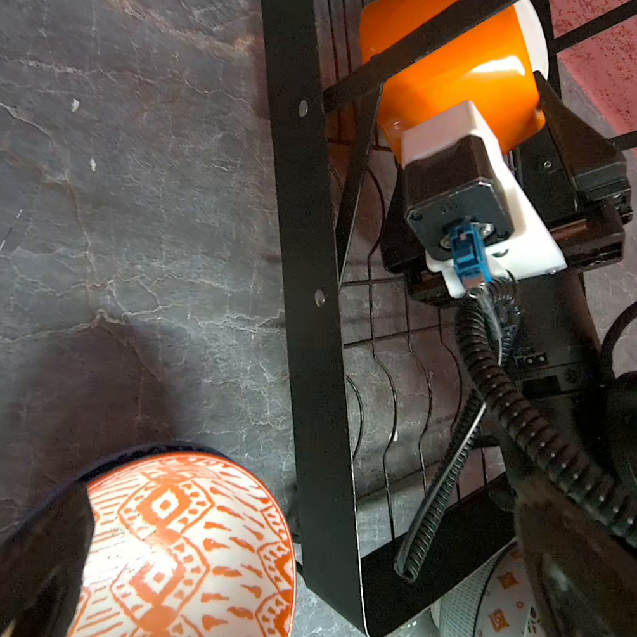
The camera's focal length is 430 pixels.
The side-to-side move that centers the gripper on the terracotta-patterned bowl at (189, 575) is 2 inches to the left.
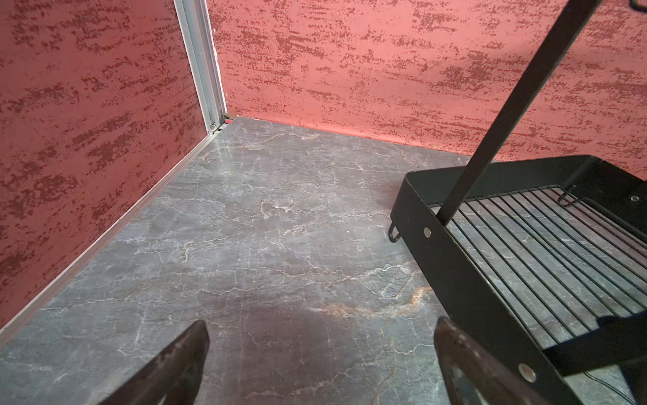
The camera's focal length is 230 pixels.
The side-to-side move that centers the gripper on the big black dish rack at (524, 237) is 10 inches to the right.
